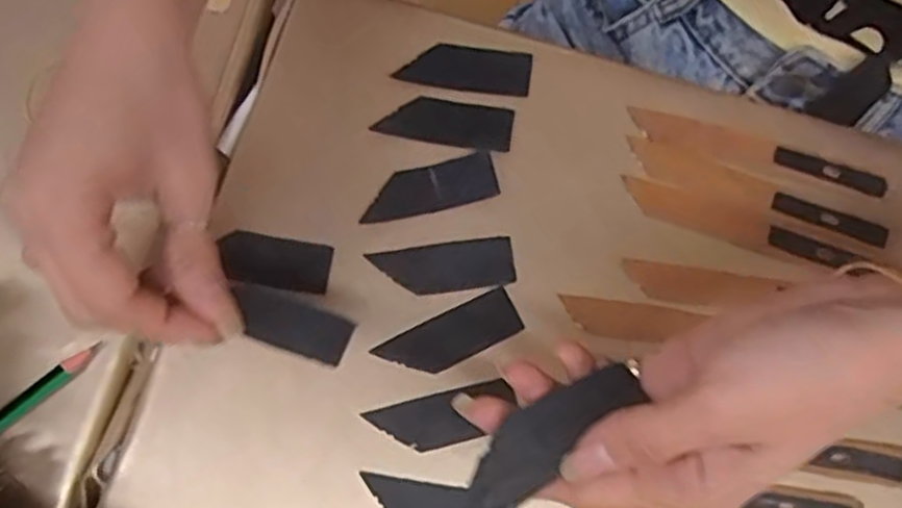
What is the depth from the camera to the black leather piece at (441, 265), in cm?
35.3
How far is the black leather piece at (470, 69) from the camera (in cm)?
37.4
